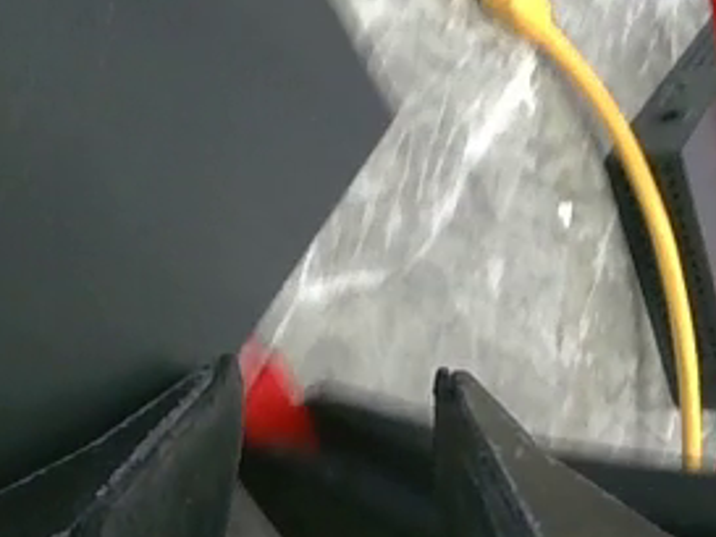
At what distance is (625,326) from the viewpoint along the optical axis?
1.093 ft

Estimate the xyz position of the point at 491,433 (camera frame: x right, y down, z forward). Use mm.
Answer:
(15, 18, 113)

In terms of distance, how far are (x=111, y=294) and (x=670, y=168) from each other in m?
0.220

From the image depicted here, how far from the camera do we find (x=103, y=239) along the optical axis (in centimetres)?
14.2

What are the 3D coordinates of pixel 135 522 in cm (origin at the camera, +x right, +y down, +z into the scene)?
(-2.1, 2.4, 9.6)

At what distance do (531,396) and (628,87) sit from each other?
0.124 metres

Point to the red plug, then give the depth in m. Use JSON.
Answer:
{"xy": [271, 396], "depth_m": 0.175}

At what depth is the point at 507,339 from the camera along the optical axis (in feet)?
0.891

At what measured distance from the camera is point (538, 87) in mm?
292

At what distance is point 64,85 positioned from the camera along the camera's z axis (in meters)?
0.139

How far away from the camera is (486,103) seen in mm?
269

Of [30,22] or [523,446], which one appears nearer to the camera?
[523,446]

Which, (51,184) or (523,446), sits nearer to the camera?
(523,446)

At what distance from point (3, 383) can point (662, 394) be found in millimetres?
273

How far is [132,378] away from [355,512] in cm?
4.0

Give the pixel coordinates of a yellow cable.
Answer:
[638,171]

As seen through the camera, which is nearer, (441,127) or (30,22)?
(30,22)

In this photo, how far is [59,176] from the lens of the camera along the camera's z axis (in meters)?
0.137

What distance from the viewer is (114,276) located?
143 millimetres
